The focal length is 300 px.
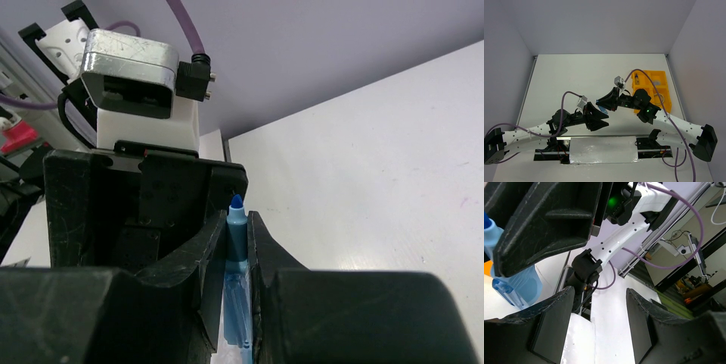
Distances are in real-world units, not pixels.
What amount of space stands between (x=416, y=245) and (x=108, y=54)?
42.5 cm

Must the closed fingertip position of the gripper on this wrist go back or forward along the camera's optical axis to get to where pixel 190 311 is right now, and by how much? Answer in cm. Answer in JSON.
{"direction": "back", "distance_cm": 8.6}

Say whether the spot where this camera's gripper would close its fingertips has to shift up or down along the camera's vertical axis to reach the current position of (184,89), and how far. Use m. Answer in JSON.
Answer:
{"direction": "up", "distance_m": 0.068}

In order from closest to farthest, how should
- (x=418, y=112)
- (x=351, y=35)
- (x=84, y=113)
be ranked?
(x=84, y=113) → (x=418, y=112) → (x=351, y=35)

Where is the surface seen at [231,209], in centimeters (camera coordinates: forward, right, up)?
(13.7, -0.8, -1.4)

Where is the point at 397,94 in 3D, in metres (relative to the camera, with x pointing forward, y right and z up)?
(0.627, 0.317, 0.180)

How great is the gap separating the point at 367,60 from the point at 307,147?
28.0 centimetres

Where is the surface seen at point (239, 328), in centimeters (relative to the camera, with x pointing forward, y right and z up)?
(15.2, -0.5, -7.6)

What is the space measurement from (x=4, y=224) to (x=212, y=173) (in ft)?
9.94

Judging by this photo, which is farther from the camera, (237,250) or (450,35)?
(450,35)

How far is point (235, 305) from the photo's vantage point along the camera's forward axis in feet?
0.49

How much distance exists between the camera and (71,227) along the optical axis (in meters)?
0.15

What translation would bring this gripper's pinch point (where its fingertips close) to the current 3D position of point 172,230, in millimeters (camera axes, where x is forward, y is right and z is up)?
(43, -43, -14)

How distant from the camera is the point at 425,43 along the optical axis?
0.69 meters

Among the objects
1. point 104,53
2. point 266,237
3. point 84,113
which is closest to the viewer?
point 266,237

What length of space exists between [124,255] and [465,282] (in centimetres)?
38.5

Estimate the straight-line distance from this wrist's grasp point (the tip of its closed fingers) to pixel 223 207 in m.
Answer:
0.03

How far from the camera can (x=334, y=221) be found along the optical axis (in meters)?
0.48

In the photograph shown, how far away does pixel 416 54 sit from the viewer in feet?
2.31

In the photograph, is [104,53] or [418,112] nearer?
[104,53]

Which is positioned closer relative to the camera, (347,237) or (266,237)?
(266,237)

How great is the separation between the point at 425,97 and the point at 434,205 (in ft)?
0.89

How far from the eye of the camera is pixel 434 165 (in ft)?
1.57

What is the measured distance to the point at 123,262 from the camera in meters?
0.19

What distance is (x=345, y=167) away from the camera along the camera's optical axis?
0.54 metres

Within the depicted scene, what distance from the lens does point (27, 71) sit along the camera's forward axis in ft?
1.93

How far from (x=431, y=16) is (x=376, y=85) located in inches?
7.40
